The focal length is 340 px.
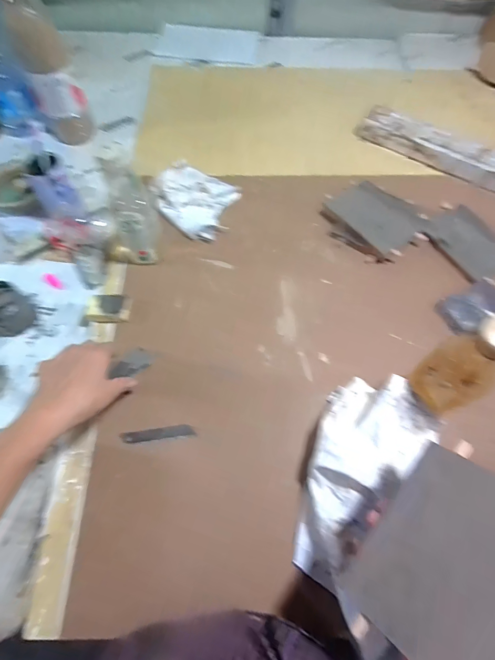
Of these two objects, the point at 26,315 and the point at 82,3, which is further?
the point at 82,3

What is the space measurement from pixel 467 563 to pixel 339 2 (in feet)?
4.376

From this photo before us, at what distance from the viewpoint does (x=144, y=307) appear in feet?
1.866

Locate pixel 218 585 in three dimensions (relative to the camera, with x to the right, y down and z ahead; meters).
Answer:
(-0.042, 0.364, 0.489)

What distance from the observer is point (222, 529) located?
1.700 ft

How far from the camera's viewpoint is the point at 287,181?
28.62 inches

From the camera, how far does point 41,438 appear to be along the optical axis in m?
0.341

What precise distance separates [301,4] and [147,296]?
1.010m

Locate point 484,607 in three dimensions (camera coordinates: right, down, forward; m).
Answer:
(0.167, 0.195, 0.241)

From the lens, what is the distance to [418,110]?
3.252 ft

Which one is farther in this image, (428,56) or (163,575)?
(428,56)

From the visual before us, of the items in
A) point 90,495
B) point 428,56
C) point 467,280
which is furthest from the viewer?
point 428,56

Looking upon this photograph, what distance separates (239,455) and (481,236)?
0.589m

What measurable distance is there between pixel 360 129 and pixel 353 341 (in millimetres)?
528

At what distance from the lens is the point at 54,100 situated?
27.58 inches

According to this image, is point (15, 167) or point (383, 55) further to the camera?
point (383, 55)

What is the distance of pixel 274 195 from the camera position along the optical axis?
741 millimetres

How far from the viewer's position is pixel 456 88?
3.117 ft

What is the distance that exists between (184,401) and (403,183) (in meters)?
0.624

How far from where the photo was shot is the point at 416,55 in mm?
1023

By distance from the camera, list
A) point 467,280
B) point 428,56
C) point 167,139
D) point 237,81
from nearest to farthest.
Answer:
1. point 467,280
2. point 167,139
3. point 237,81
4. point 428,56

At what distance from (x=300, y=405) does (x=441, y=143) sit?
25.16 inches

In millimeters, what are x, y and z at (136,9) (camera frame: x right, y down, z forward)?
(-460, -1332, 1423)
